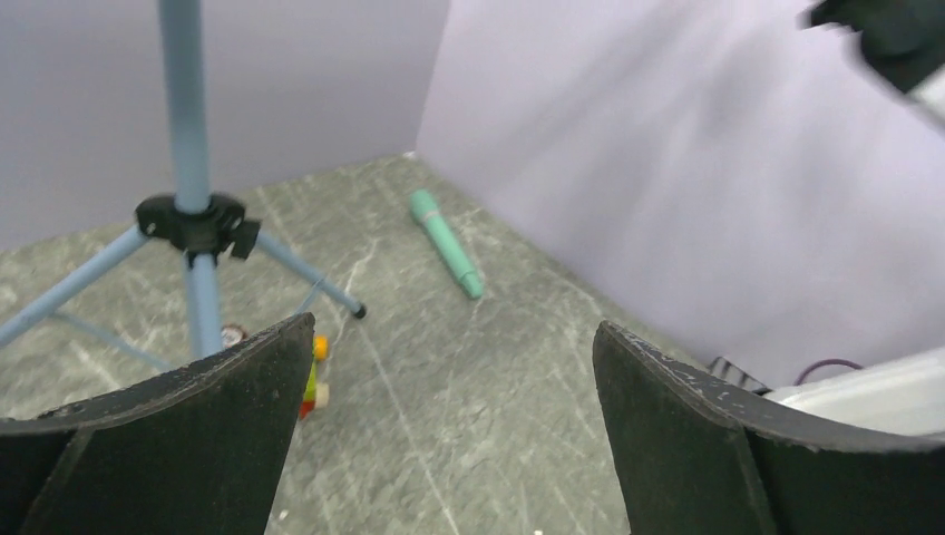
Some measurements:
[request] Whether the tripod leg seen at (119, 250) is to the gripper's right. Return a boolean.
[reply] False
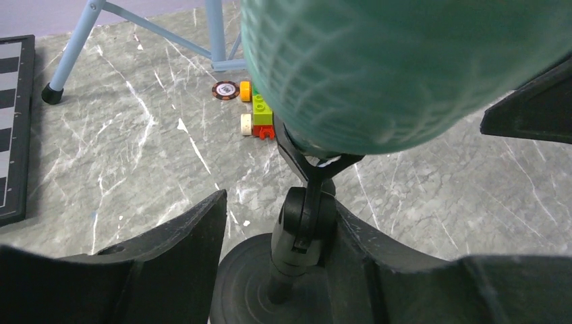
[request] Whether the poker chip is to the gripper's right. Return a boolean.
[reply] False
